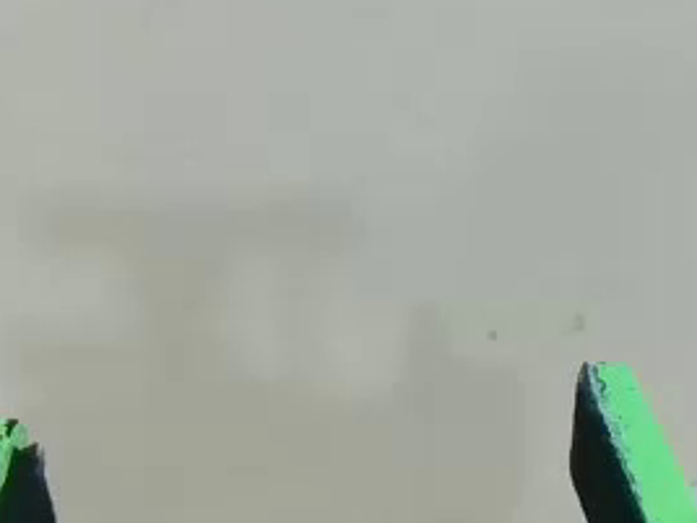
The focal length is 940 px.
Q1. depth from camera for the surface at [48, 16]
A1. 26.1 centimeters.

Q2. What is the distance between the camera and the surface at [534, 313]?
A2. 27.5 centimeters.

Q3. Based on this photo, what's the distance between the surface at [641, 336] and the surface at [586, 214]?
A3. 4.2 centimeters.

